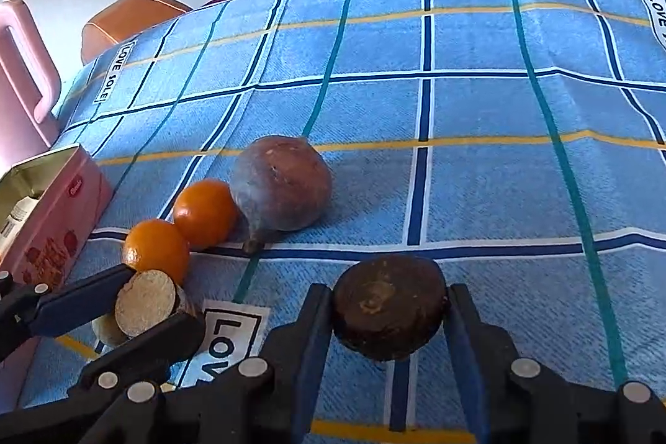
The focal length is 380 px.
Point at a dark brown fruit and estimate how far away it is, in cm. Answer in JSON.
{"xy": [390, 306], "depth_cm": 10.3}
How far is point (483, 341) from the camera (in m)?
0.09
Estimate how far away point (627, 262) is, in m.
0.14
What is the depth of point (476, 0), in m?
0.30
